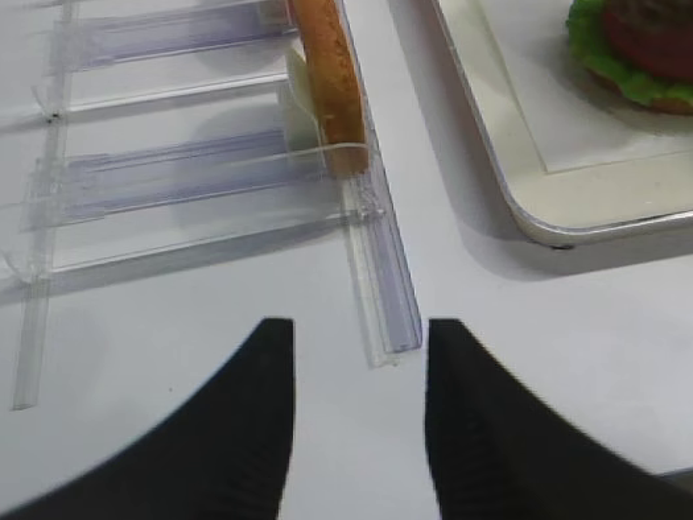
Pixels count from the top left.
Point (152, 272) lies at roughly 32.7 cm from the camera.
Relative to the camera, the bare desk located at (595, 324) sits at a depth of 30.4 cm.
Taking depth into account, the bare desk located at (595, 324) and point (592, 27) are 16.4 cm apart.
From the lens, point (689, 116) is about 34.1 cm away.
